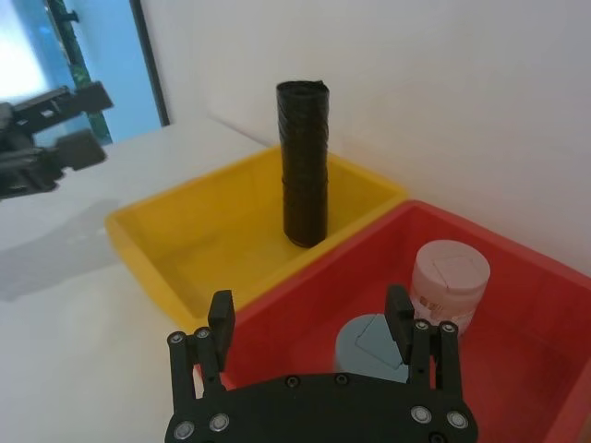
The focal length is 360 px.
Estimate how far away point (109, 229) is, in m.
0.319
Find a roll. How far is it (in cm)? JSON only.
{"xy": [305, 166], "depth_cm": 32.2}
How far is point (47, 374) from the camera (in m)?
0.286
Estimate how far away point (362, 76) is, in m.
0.393
